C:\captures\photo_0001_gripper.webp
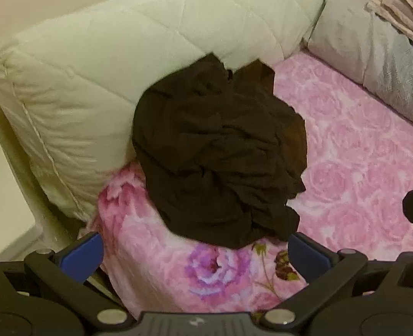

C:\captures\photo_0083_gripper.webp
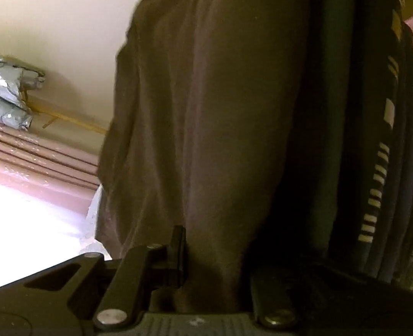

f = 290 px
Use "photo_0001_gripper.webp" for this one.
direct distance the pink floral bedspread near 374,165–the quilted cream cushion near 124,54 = 0.542 m
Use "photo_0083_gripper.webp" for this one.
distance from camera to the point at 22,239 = 1.476 m
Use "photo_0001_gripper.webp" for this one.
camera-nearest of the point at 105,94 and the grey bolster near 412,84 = The point at 105,94
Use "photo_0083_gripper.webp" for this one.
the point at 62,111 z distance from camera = 1.839 m
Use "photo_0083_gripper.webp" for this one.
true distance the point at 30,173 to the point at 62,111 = 0.537 m
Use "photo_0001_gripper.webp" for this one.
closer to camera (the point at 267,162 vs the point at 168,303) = The point at 168,303
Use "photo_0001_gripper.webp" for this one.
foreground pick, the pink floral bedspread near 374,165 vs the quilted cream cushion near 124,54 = The quilted cream cushion
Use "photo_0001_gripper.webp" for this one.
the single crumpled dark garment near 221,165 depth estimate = 0.468 m
